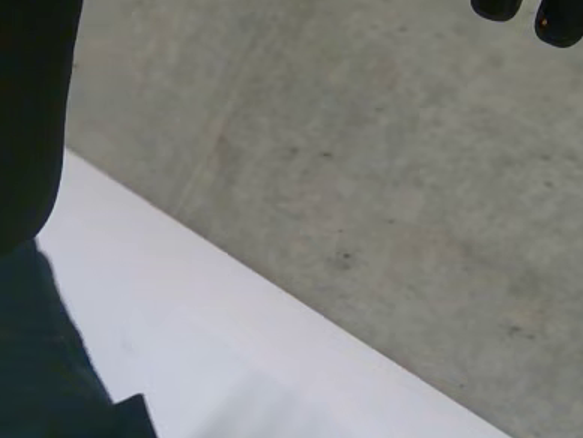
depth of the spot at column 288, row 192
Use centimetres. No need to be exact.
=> It's 70 cm away.
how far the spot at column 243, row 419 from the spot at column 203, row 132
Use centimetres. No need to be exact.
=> It's about 34 cm.
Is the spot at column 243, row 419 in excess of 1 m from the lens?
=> No.
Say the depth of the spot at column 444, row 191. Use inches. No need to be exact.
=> Looks like 25 in.
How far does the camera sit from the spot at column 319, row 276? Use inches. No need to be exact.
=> That's 28 in.
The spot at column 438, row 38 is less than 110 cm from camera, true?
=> Yes.
